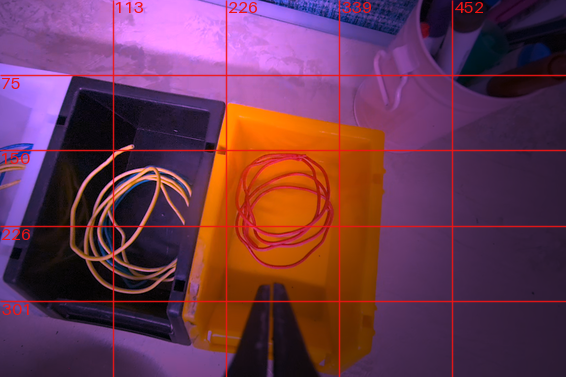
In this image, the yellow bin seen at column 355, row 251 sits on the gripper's right.
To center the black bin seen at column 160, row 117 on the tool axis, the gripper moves 93 mm left and 37 mm up.
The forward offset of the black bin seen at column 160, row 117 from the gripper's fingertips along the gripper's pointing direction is 135 mm.
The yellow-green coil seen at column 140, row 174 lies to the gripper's left.
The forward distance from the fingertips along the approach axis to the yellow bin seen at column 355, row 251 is 67 mm.
